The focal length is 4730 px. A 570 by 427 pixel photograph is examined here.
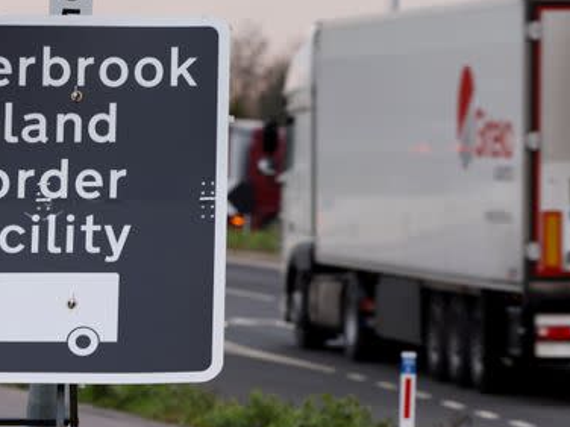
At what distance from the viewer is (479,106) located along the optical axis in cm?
4817

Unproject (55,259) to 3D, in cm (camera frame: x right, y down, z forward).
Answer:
(-74, 15, 1518)

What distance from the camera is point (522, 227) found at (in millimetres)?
45529

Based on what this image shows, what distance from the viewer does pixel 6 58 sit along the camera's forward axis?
50.1 ft

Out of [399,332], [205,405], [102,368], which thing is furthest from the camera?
[399,332]

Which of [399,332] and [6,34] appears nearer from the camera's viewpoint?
[6,34]

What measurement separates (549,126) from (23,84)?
98.8ft

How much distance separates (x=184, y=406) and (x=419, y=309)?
32.0 feet

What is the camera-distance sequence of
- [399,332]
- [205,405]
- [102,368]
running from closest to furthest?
[102,368]
[205,405]
[399,332]

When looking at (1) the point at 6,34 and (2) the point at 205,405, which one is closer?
(1) the point at 6,34

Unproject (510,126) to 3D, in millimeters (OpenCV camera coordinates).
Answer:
(2200, -852, 46231)

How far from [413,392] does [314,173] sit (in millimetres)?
25602

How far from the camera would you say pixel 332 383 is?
5123 cm

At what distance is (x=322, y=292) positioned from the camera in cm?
5991

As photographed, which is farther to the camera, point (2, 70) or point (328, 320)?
point (328, 320)

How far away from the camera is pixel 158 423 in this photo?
4162 centimetres

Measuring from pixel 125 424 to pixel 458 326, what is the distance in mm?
10968

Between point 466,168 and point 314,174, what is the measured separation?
36.7ft

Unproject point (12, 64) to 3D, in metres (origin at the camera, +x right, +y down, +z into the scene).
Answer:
(-0.88, -0.48, 15.26)

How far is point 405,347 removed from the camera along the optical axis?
59249 mm

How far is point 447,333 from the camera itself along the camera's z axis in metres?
50.8

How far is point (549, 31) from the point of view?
4506 centimetres

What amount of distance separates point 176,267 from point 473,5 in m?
33.1
